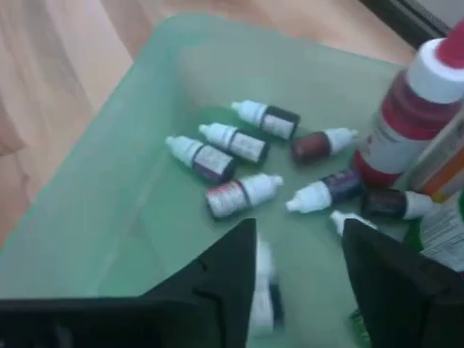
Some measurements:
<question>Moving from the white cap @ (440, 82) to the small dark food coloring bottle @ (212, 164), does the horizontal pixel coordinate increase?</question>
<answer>no</answer>
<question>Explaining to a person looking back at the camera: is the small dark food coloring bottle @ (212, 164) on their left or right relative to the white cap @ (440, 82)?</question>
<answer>right</answer>
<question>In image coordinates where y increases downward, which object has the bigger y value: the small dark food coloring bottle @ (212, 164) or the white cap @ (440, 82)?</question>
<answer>the small dark food coloring bottle</answer>
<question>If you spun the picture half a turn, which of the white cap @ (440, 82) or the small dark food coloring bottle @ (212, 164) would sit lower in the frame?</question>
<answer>the white cap</answer>
